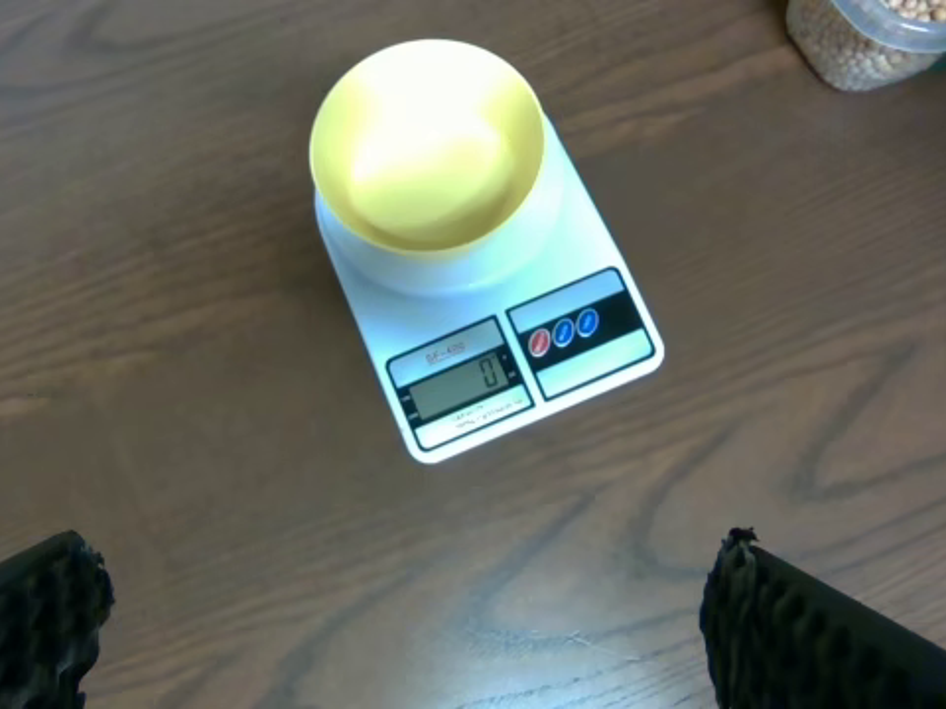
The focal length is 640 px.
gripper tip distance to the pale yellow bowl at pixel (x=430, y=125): 12.4 inches
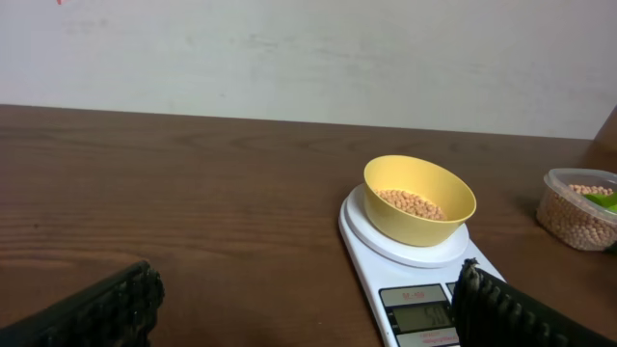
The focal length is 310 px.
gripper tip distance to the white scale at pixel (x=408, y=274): 9.3 inches
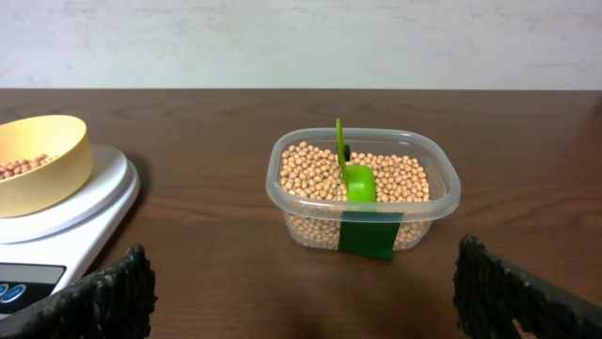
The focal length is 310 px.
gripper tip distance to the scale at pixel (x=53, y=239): 10.9 inches
